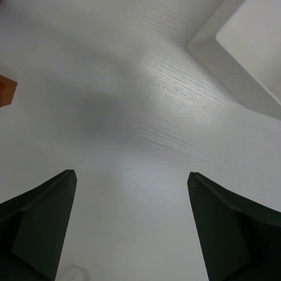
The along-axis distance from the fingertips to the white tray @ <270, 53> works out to 18 centimetres.
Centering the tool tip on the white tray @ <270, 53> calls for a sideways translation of 17 centimetres to the right.
